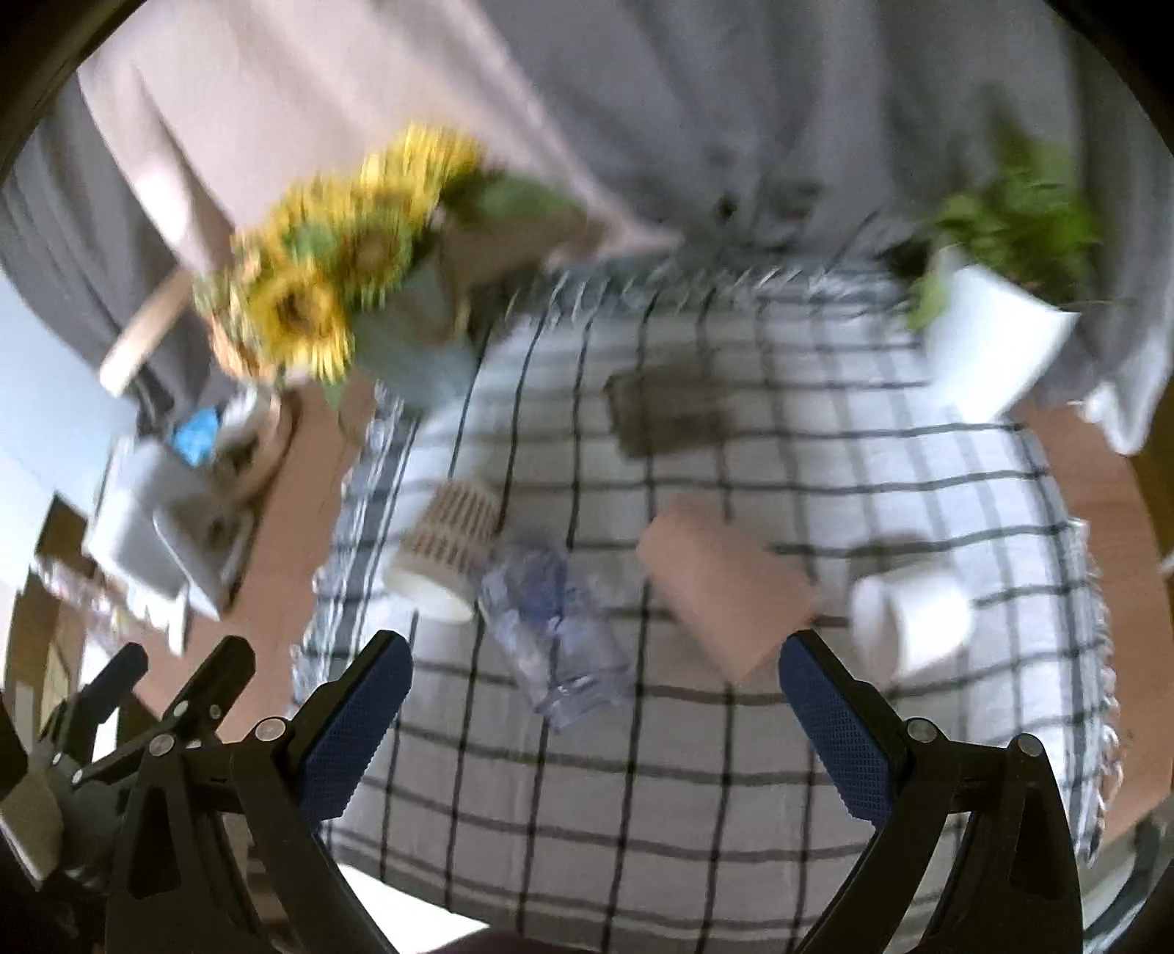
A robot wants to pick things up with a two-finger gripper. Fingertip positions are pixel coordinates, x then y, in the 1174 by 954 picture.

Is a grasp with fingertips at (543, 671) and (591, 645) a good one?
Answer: No

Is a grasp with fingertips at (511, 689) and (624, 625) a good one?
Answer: Yes

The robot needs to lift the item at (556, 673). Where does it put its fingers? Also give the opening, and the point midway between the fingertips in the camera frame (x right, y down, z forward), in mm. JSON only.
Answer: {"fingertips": [[497, 670], [614, 599]], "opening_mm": 86, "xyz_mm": [-23, 81, 269]}

